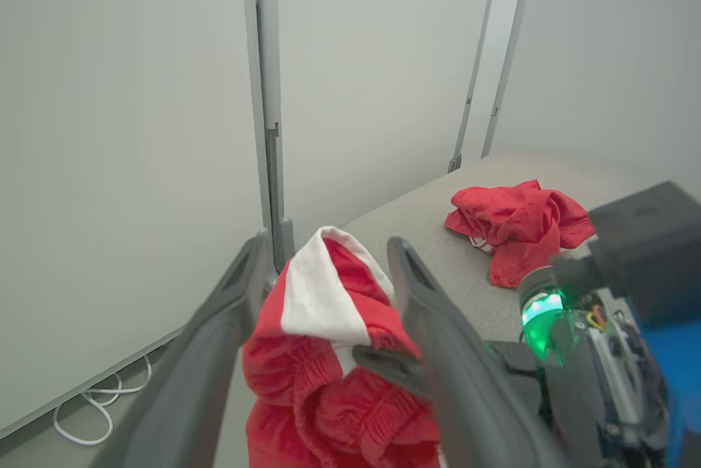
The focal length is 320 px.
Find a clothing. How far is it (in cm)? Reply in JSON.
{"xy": [520, 221], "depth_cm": 42.7}
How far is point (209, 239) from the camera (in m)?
0.726
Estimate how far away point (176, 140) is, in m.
0.596
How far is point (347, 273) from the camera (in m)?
0.182
